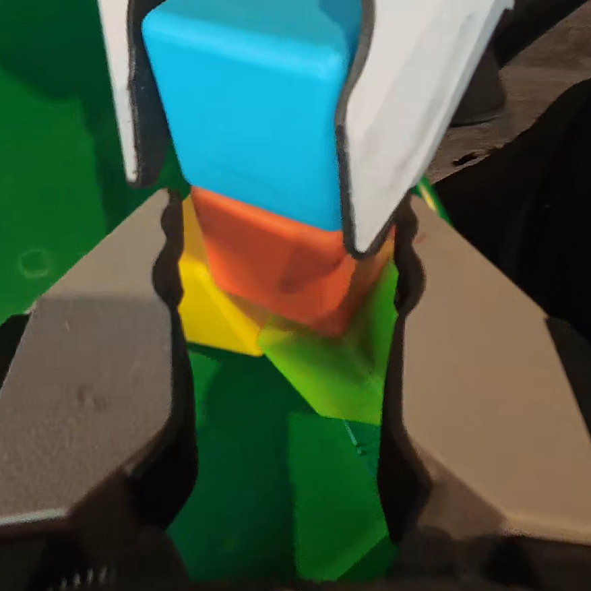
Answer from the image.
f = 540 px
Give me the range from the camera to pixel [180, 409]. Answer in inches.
3.0 inches
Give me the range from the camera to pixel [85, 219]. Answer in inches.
8.9 inches
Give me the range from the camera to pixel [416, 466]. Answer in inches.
2.8 inches
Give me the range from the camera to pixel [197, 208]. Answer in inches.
5.0 inches
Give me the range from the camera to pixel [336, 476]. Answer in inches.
9.9 inches
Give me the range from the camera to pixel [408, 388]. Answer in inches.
3.2 inches
